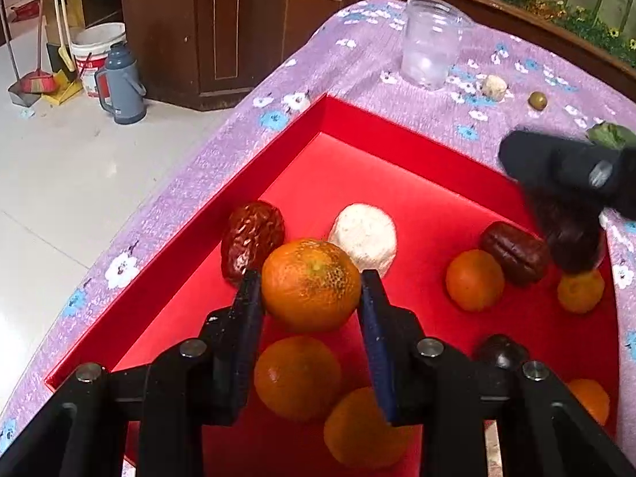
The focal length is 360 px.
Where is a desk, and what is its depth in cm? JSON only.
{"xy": [370, 53], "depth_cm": 38.9}
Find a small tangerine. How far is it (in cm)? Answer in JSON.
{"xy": [473, 280], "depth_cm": 16.3}
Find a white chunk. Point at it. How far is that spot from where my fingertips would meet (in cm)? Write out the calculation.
Where the fingertips would meet: pixel (311, 279), depth ~ 13.1 cm
White chunk: pixel (364, 237), depth ~ 16.1 cm
Ahead = object depth - fingertip depth = 16.1 - 13.1 = 3.0 cm
Right of the fingertips ~ 2.4 cm
Down from the fingertips ~ -1.2 cm
Total distance = sqrt(ahead**2 + right**2 + down**2) = sqrt(3.0**2 + 2.4**2 + (-1.2)**2) = 4.0 cm
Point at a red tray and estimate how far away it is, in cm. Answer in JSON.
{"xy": [255, 180], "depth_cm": 19.2}
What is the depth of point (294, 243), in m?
0.114
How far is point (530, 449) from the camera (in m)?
0.044
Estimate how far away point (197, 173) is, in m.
0.222
